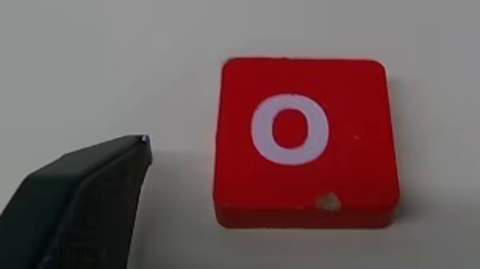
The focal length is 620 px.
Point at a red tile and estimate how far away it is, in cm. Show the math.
Position in the image: (307, 141)
Endpoints: (216, 143), (393, 143)
Apparent size = 393 - 216 = 177 px
Physical size ≈ 3.1 cm
Depth = focal length * physical size / apparent size = 620 * 3.1 / 177 = 10.9 cm
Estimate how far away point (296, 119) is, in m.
0.110
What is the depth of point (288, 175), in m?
0.105
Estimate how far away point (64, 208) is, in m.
0.068
